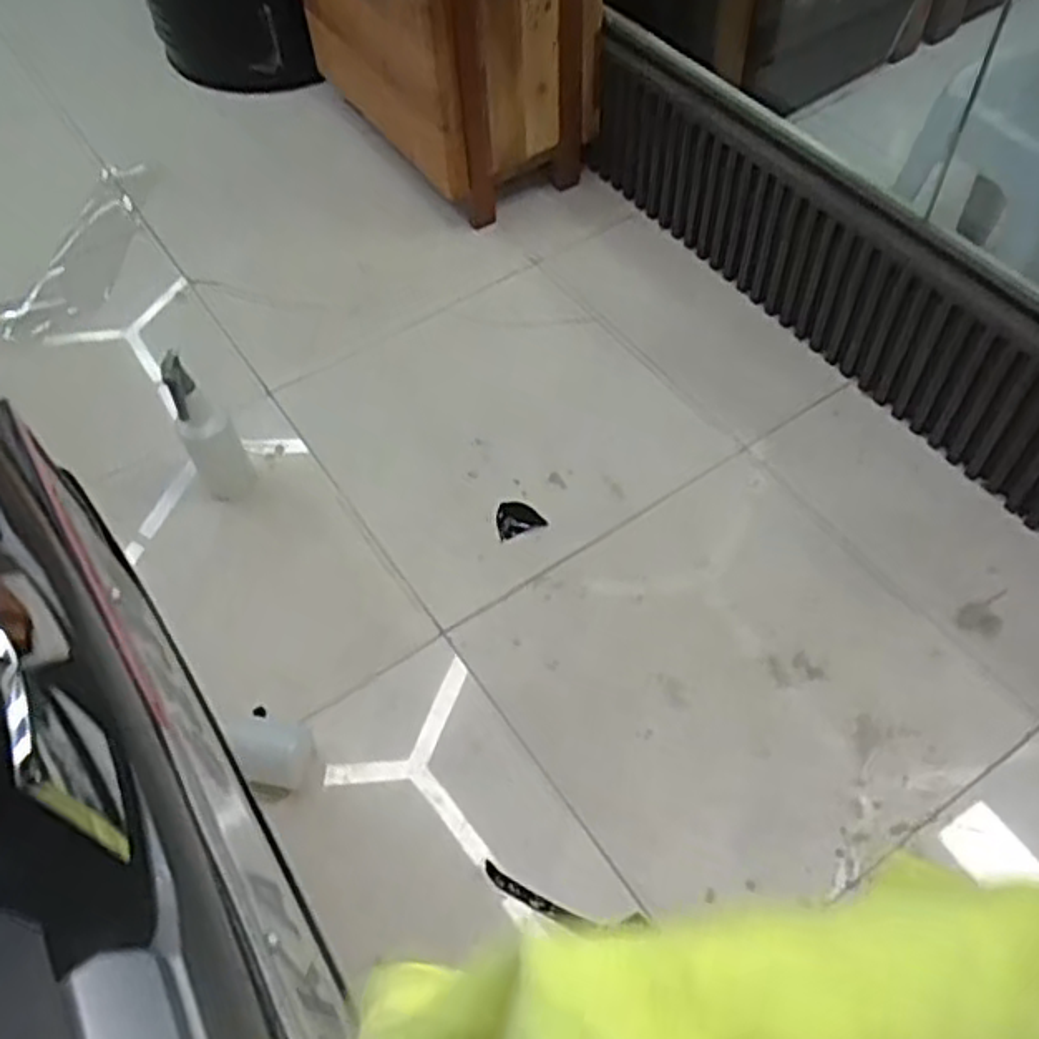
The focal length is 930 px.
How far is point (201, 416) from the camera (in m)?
1.40
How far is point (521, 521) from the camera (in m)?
1.51
